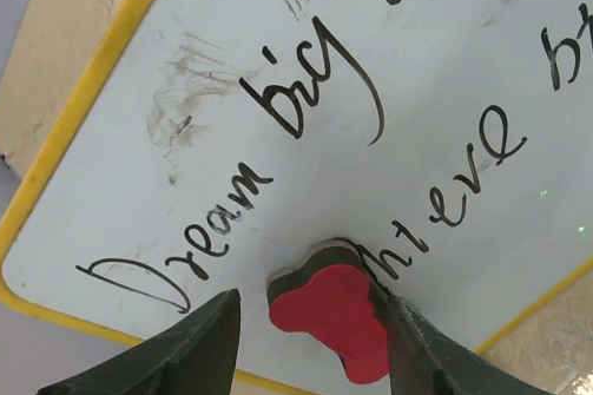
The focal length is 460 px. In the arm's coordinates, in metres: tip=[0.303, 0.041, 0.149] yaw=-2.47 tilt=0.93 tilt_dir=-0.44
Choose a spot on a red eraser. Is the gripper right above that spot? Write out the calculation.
Red eraser: pixel (321, 297)
Going straight down, the gripper lands at: (332, 300)
Error right in the image ≈ -0.004 m
Error up in the image ≈ 0.000 m
Image right, in the arm's axes = (cos(yaw), sin(yaw)) = (cos(-2.47), sin(-2.47)) = (-0.783, -0.622)
Image up, in the arm's axes = (-sin(yaw), cos(yaw)) = (0.622, -0.783)
Move = error right × image right + error up × image up = -0.004 × (-0.783, -0.622) + 0.000 × (0.622, -0.783) = (0.003, 0.002) m
Target = tip + move = (0.303, 0.041) + (0.003, 0.002) = (0.306, 0.043) m
Length of the move = √(0.003² + 0.002²) = 0.004 m
Lined up (within 0.02 m)? 0.004 < 0.02, so yes
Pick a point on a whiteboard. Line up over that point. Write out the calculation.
Whiteboard: pixel (478, 112)
Going straight down, the gripper lands at: (332, 300)
Error right in the image ≈ 0.044 m
Error up in the image ≈ 0.063 m
Image right, in the arm's axes = (cos(yaw), sin(yaw)) = (cos(-2.47), sin(-2.47)) = (-0.783, -0.622)
Image up, in the arm's axes = (-sin(yaw), cos(yaw)) = (0.622, -0.783)
Move = error right × image right + error up × image up = 0.044 × (-0.783, -0.622) + 0.063 × (0.622, -0.783) = (0.005, -0.077) m
Target = tip + move = (0.303, 0.041) + (0.005, -0.077) = (0.308, -0.036) m
Length of the move = √(0.005² + (-0.077)²) = 0.077 m
Already lined up (within 0.02 m)? 0.077 ≥ 0.02, so no
